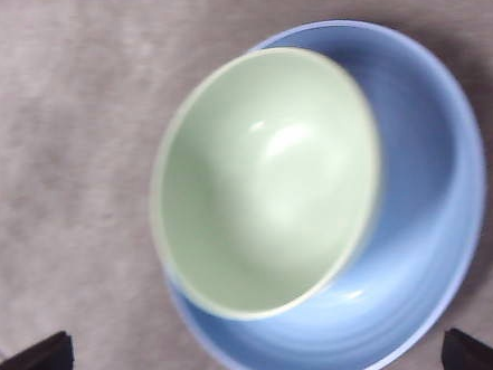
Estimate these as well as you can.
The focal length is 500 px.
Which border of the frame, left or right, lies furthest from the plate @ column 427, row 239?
left

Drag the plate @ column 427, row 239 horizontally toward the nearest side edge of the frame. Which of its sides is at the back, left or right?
left

